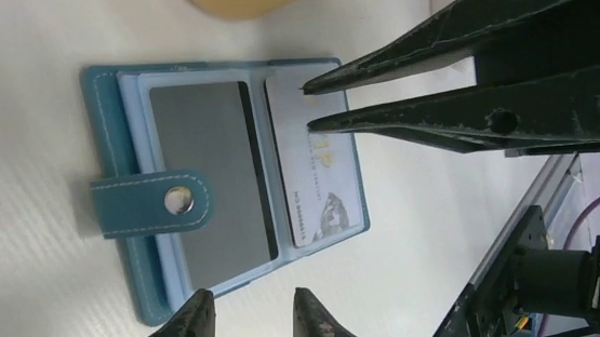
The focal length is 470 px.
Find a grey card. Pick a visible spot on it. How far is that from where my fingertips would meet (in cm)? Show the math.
Where the fingertips would meet: at (252, 297), depth ≈ 14.9 cm
Grey card: at (201, 112), depth ≈ 19.9 cm
Ahead = object depth - fingertip depth = 19.9 - 14.9 = 5.0 cm
Right of the fingertips ≈ -2.2 cm
Down from the fingertips ≈ -7.2 cm
Total distance = √(ahead² + right² + down²) = √(5.0² + (-2.2)² + (-7.2)²) = 9.0 cm
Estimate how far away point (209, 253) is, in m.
0.204
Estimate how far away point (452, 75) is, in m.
0.373
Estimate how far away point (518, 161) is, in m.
0.488
